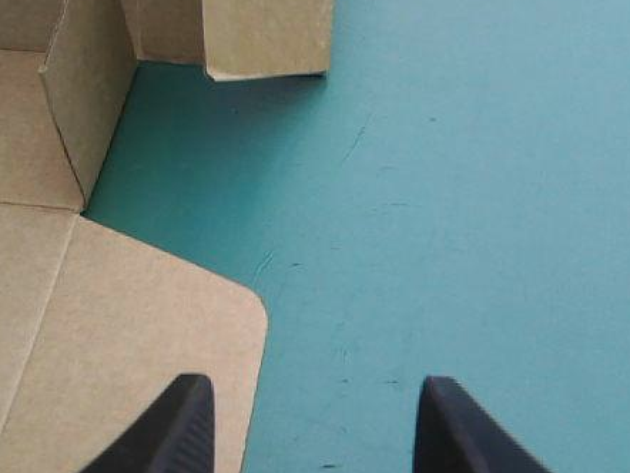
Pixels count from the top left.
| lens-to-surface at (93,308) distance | 0.292m |
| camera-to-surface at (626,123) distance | 0.354m |
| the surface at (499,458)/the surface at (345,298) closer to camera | the surface at (499,458) |
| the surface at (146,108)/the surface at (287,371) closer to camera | the surface at (287,371) |
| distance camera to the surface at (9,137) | 0.343m |
